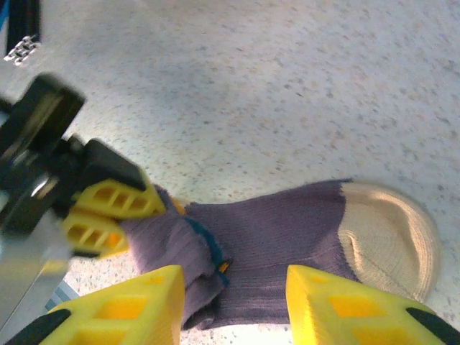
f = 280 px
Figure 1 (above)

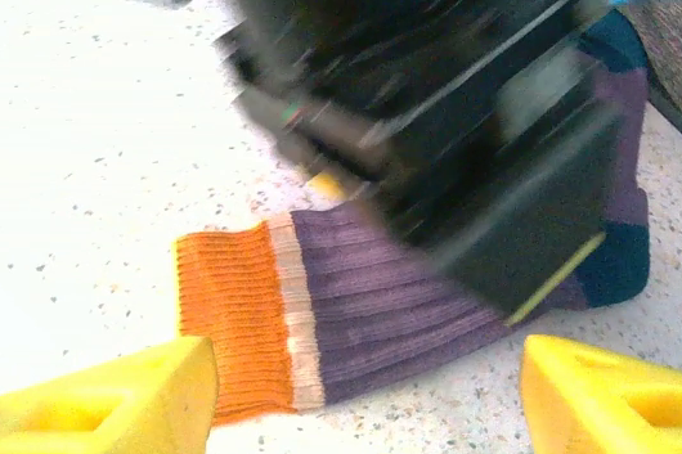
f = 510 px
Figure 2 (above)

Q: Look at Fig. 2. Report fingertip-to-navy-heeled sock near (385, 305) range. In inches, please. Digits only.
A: 4.8
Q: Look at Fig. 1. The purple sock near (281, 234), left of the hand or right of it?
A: right
